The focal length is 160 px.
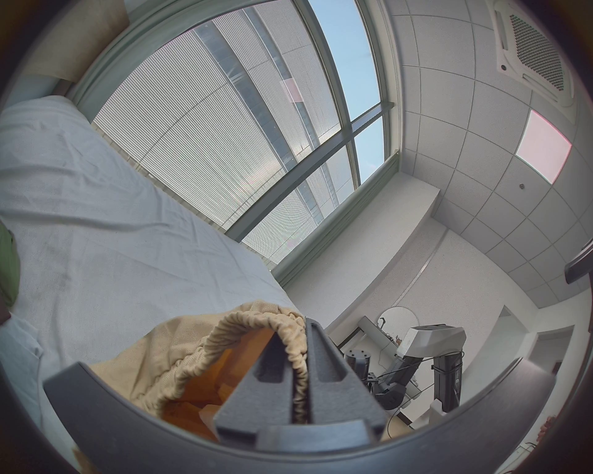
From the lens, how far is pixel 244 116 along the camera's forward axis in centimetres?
94.3

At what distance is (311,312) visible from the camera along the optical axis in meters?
1.903

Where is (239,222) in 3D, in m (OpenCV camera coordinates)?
(-0.514, -0.132, 1.417)

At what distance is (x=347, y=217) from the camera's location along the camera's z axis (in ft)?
6.996

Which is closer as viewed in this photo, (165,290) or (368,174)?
(165,290)

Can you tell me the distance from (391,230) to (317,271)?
1185mm

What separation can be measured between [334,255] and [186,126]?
2091mm

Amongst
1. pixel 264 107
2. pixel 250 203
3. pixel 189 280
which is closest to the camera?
pixel 189 280

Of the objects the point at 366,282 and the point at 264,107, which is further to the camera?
the point at 366,282

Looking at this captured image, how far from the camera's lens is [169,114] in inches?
25.27

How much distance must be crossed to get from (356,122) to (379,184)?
1057 mm

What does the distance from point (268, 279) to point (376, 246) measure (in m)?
1.513

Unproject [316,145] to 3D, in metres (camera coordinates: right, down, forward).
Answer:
(0.211, -0.930, 1.491)

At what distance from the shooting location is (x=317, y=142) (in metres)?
1.472

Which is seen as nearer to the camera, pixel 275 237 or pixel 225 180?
pixel 225 180

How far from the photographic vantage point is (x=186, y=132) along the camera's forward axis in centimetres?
77.5

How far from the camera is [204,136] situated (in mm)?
867

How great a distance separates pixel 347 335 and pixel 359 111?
3172 mm

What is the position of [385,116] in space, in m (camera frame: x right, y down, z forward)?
(1.272, -1.718, 1.749)

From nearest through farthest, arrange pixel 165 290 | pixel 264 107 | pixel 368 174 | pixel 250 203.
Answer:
pixel 165 290, pixel 264 107, pixel 250 203, pixel 368 174

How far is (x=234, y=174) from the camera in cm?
116.8

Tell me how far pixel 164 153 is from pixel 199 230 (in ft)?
1.841

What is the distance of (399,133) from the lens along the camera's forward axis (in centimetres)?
181.9
